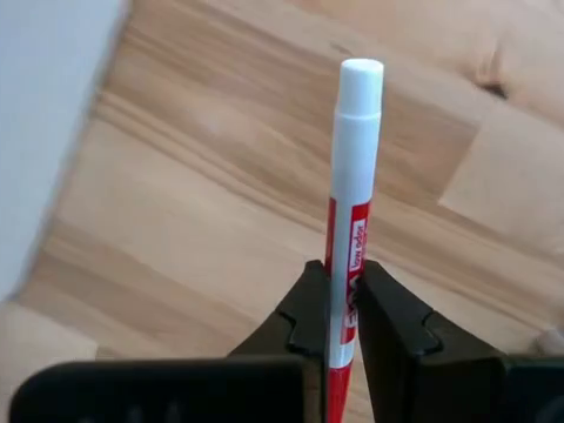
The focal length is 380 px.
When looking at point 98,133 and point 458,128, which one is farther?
point 98,133

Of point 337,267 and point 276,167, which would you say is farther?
point 276,167

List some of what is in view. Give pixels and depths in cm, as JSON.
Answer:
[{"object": "red marker", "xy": [346, 254], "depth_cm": 8.8}]

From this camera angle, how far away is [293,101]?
14.8 centimetres

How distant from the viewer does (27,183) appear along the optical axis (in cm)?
15.1

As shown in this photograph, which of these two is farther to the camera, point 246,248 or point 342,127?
point 246,248

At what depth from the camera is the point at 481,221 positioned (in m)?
0.15

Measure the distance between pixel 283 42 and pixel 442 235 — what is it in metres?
0.10

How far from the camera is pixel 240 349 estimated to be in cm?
6.3

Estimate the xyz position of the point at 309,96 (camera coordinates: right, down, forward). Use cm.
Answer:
(1.1, -4.4, 14.7)

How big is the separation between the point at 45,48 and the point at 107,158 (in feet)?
0.18

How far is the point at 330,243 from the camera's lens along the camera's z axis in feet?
0.29

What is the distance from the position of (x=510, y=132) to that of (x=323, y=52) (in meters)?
0.08

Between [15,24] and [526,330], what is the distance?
0.682ft

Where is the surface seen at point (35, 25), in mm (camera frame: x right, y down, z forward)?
(-71, -54, 114)

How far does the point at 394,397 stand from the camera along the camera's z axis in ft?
0.22

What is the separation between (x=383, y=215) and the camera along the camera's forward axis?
0.501 feet

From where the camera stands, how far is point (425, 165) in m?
0.14
